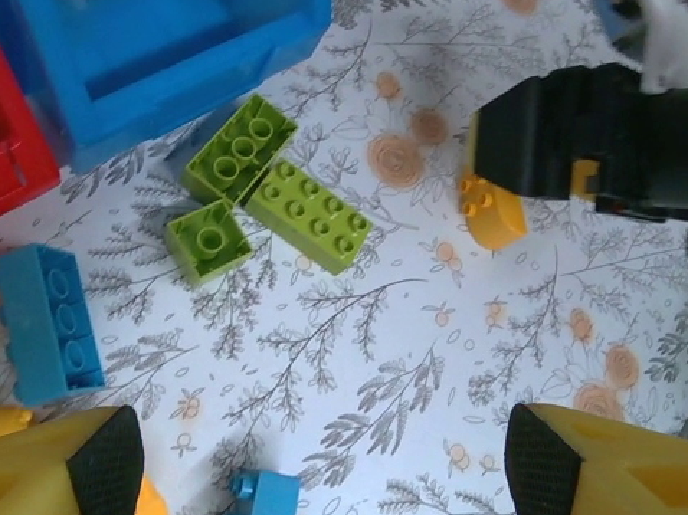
pixel 662,141 depth estimate (inches): 10.1
pixel 195,392 depth from viewpoint (inches): 10.5
depth to pixel 157,386 (inches): 10.3
pixel 592,12 distance to camera (inches): 19.5
pixel 556,350 → pixel 49,174 length (inches): 12.0
farther from viewpoint pixel 49,174 vs pixel 556,350: pixel 556,350
distance pixel 480,242 to pixel 662,141 (inches): 5.0
